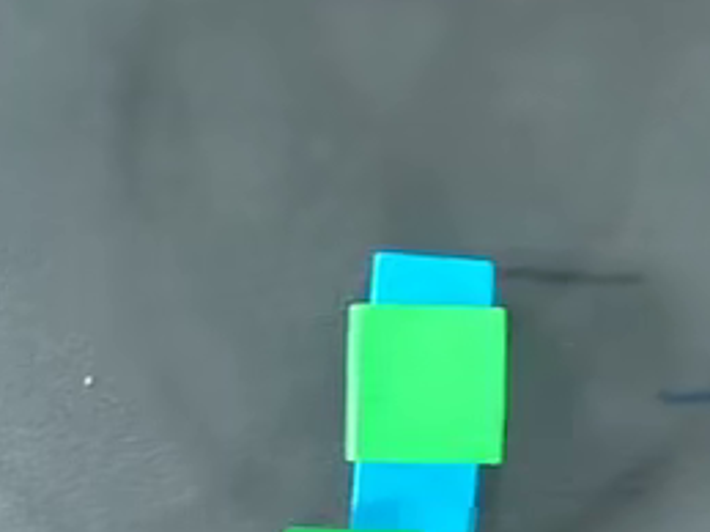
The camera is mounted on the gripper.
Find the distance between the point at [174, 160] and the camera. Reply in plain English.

The point at [174, 160] sits about 17.9 cm away.

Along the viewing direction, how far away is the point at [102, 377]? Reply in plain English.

I'd estimate 16.6 cm.

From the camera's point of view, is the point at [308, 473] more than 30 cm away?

no

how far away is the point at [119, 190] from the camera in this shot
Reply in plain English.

Roughly 17.8 cm.

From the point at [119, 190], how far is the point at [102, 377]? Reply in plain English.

They're about 6.0 cm apart.

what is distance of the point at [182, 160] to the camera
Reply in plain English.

About 17.9 cm from the camera.

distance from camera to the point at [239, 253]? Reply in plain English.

The point at [239, 253] sits about 17.2 cm away.

